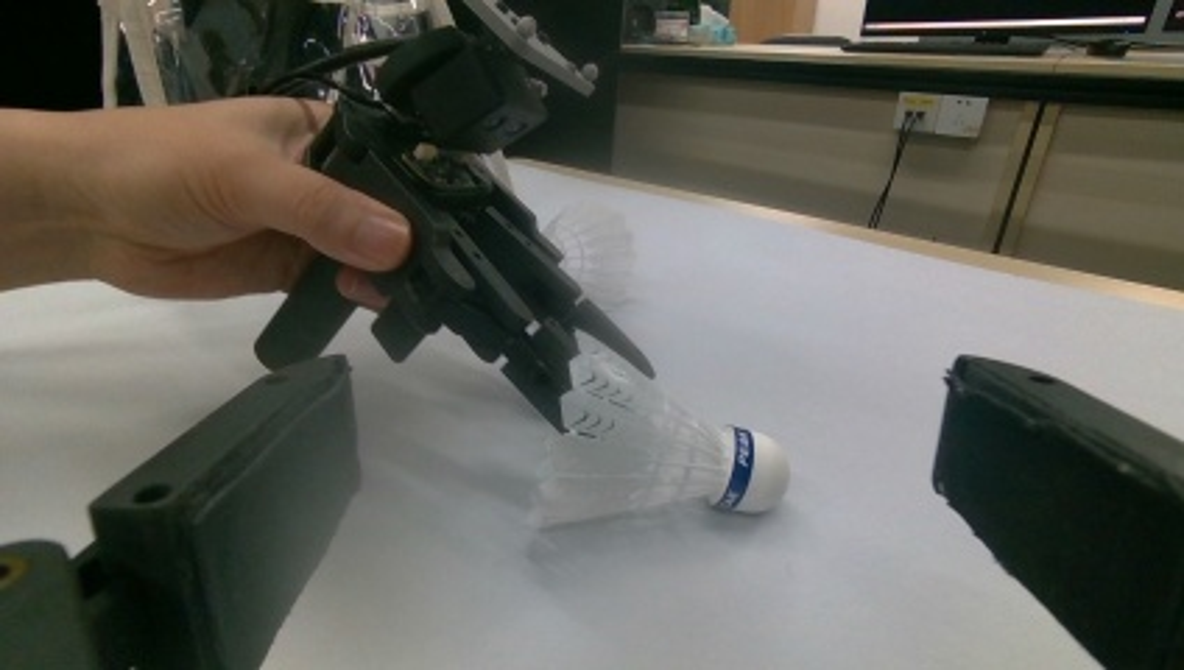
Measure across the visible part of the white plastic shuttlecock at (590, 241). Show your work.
Physical size ≈ 5.5 cm
Opposite edges: (561, 212), (630, 281)
Apparent size = √((630 - 561)² + (281 - 212)²) = 98 px
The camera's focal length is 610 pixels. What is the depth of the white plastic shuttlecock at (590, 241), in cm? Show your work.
Depth = focal length × physical size / apparent size = 610 × 5.5 / 98 = 34.2 cm
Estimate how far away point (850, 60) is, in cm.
121.6
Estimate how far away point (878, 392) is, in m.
0.259
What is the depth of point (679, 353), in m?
0.290
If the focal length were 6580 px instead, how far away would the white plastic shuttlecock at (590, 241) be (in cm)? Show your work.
Depth = focal length × physical size / apparent size = 6580 × 5.5 / 98 = 369.3 cm
